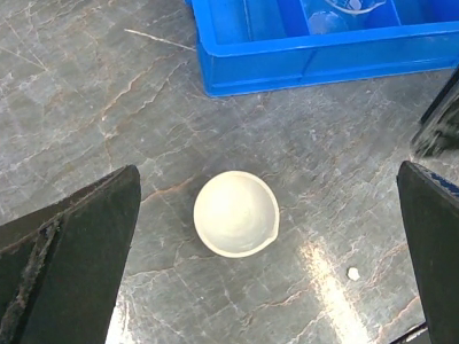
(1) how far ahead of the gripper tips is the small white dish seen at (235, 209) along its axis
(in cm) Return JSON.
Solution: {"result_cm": 8.9}
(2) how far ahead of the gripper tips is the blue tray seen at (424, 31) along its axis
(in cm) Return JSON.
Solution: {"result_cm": 19.6}
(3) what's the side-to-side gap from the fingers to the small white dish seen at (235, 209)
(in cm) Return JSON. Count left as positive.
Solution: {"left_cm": 2.8}
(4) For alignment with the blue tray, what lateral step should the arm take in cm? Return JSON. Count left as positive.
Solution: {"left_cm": -12.0}
